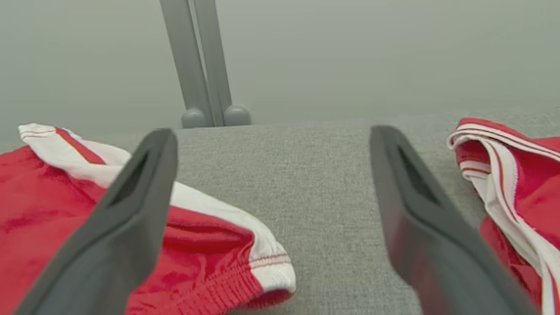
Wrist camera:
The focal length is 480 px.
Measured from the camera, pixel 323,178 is 344 millimetres away.
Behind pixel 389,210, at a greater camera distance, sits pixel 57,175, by 253 millimetres.
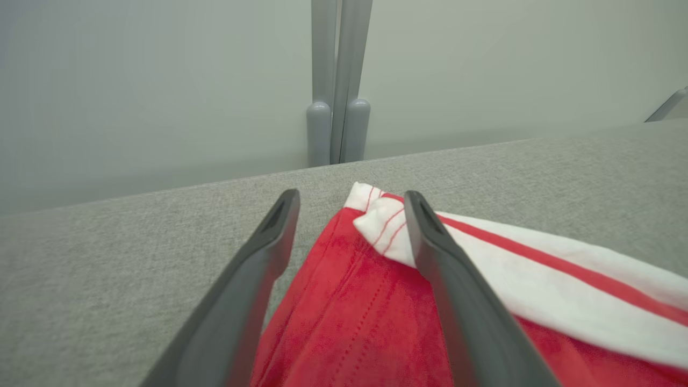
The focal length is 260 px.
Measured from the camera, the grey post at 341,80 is 404 millimetres away.
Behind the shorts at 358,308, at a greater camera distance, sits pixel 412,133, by 423 millimetres.
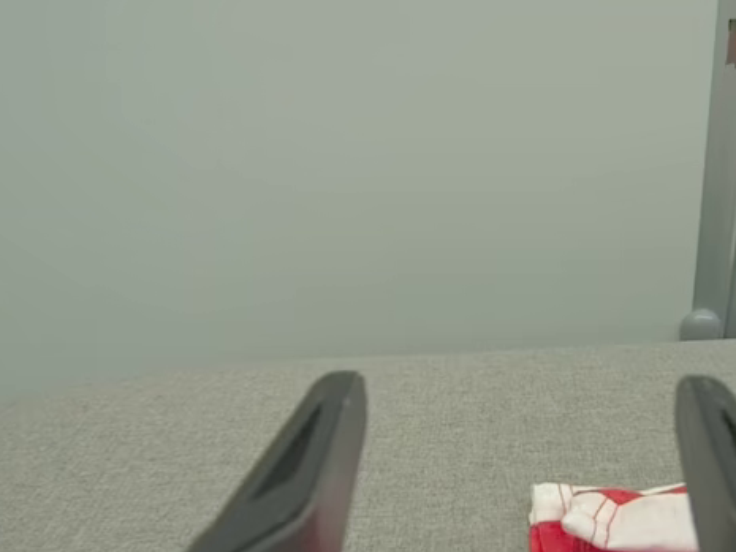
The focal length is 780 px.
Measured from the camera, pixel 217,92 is 694 millimetres away.
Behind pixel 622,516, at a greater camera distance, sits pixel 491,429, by 102 millimetres.
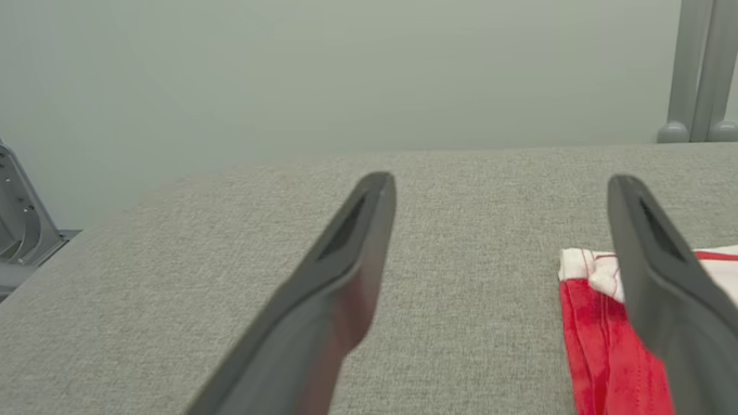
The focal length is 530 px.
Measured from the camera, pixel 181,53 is 742 millimetres away.
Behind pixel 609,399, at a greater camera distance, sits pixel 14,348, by 142 millimetres.
